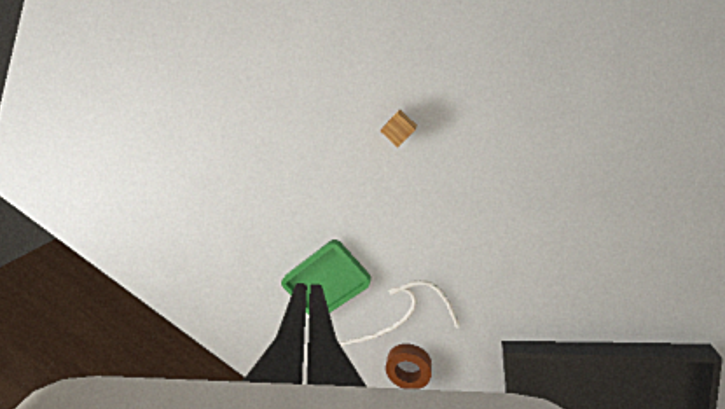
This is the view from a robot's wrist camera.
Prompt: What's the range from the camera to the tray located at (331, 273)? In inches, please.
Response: 21.0 inches

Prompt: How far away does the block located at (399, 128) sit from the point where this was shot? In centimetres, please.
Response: 43.7 centimetres

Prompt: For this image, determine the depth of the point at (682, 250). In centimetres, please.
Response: 45.7 centimetres

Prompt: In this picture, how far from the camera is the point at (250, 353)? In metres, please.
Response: 0.609 metres

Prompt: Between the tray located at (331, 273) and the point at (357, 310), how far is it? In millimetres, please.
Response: 59 millimetres

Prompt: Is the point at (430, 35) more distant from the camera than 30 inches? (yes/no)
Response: no

